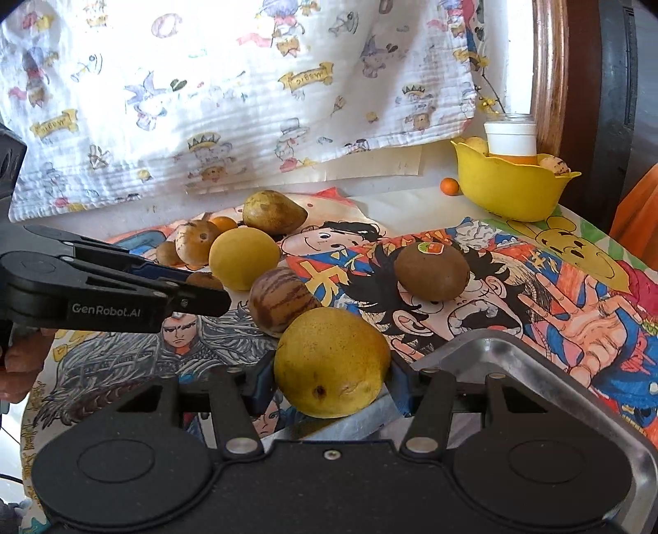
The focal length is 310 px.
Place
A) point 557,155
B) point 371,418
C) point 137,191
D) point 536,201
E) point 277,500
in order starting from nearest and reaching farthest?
point 277,500, point 371,418, point 137,191, point 536,201, point 557,155

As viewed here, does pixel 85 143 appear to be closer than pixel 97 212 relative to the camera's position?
Yes

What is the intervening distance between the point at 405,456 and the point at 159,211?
418 millimetres

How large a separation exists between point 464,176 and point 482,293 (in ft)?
0.801

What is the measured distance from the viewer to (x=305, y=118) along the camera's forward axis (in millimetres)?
330

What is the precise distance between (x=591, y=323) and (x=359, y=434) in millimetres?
236

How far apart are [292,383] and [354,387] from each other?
0.93 inches

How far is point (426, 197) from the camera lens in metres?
0.480

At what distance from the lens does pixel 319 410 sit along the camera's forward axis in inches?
4.40

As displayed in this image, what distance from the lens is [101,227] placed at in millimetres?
332

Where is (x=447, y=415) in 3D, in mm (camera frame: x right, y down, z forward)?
(29, 33, 68)

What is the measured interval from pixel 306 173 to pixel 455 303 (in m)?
0.269

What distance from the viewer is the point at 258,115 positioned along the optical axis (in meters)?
0.301

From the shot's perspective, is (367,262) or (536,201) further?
(536,201)

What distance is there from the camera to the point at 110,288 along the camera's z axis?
10.5 cm

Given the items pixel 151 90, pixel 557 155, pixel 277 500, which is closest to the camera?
pixel 277 500

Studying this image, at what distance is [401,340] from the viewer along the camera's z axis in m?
0.224

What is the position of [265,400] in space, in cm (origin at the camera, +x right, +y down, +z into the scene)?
(-2.4, 4.2, 10.3)

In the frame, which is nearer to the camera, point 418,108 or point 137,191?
point 137,191

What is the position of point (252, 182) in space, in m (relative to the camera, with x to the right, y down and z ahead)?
(-0.104, -0.131, 0.373)

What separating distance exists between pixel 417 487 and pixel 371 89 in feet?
1.490

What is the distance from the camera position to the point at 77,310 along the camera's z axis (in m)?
0.091

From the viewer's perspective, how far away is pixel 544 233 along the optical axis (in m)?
0.388
